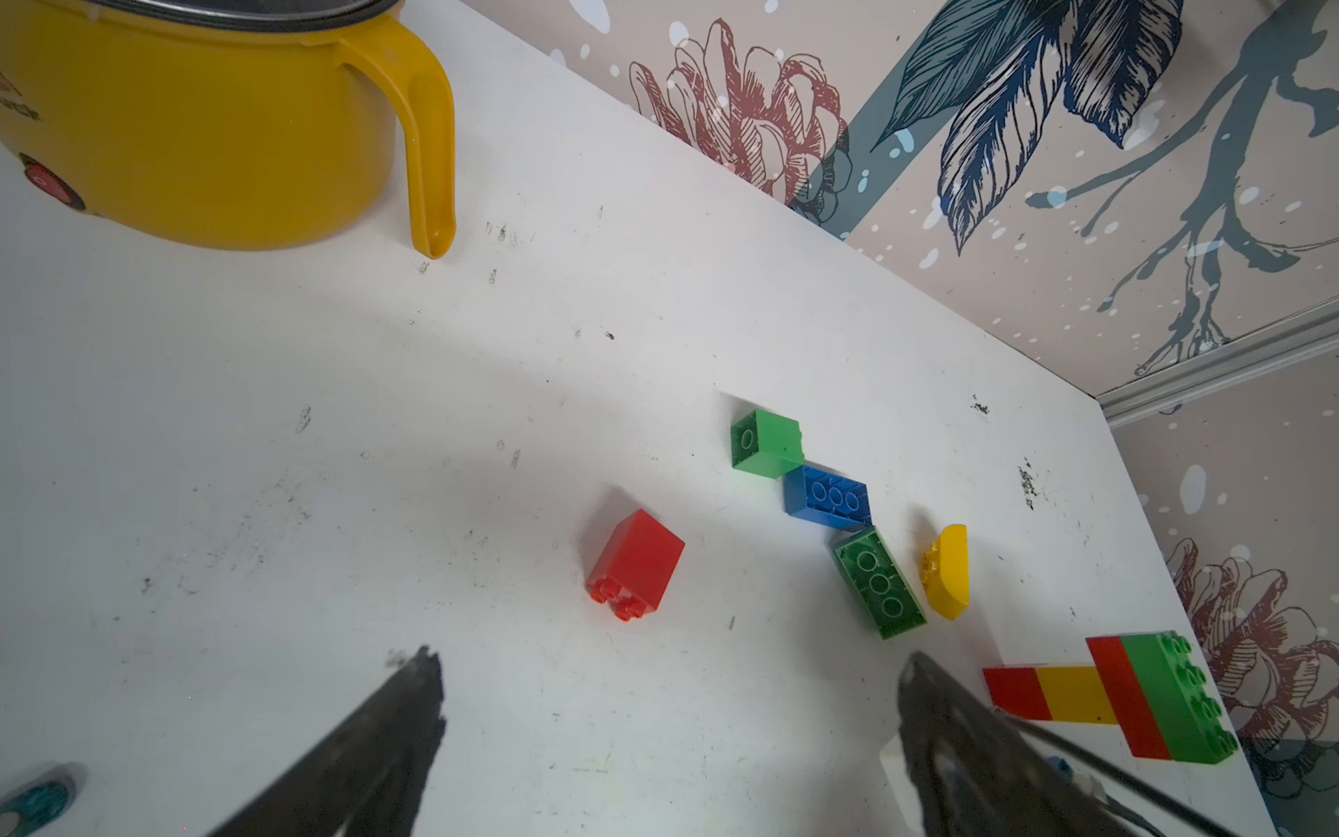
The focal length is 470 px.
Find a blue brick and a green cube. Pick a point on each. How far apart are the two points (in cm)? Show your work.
Blue brick: at (825, 498), depth ≈ 33.6 cm
Green cube: at (764, 437), depth ≈ 31.7 cm
Difference across the image ≈ 6.3 cm
Depth difference = 33.6 − 31.7 = 1.9 cm
Total distance = √(difference across the image² + depth difference²) = √(6.3² + 1.9²) = 6.6 cm
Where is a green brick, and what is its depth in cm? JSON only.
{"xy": [862, 556], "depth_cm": 33.2}
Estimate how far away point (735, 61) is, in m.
0.447
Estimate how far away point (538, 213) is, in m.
0.346
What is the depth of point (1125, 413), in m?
0.747
